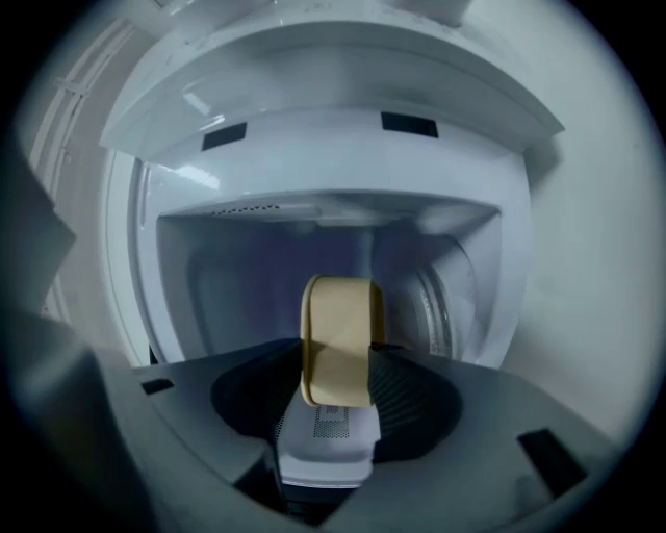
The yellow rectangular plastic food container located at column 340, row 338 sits 9.3 cm from the camera.
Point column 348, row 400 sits 8.7 cm from the camera.
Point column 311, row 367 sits 9.3 cm from the camera.
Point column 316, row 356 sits 9.3 cm from the camera.
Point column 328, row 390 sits 8.9 cm from the camera.
